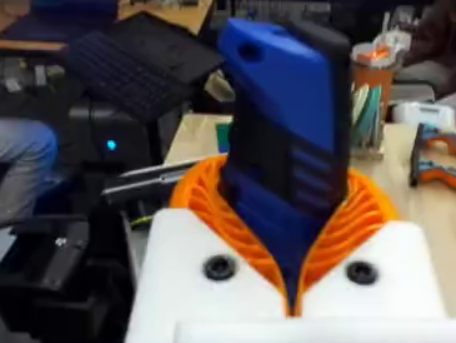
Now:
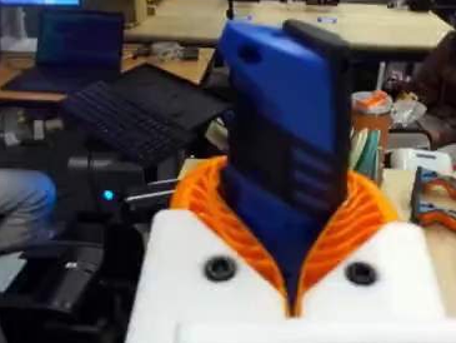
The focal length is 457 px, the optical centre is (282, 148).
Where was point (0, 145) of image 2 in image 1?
[2, 92]
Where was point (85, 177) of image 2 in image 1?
[87, 126]
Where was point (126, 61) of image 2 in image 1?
[124, 8]
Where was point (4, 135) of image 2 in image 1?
[6, 82]
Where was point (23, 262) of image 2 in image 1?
[13, 238]
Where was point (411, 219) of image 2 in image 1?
[410, 178]
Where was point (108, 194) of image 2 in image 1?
[111, 144]
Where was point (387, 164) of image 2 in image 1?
[389, 119]
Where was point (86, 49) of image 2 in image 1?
out of view
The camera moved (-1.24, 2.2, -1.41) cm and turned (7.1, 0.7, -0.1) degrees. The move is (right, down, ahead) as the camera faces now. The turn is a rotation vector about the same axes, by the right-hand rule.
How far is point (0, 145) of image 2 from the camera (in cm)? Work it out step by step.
In image 1: (2, 92)
Lens distortion: small
Without the rotation = (2, 92) rotated by (-7.1, -0.7, 0.1) degrees = (-4, 148)
Disparity in x = -4 − 0 = -4 px, too small to triangulate
Depth ≈ 291.4 cm
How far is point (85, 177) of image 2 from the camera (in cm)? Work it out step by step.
In image 1: (87, 126)
Lens distortion: small
Without the rotation = (87, 126) rotated by (-7.1, -0.7, 0.1) degrees = (80, 182)
Disparity in x = 80 − 85 = -5 px, too small to triangulate
Depth ≈ 160.2 cm
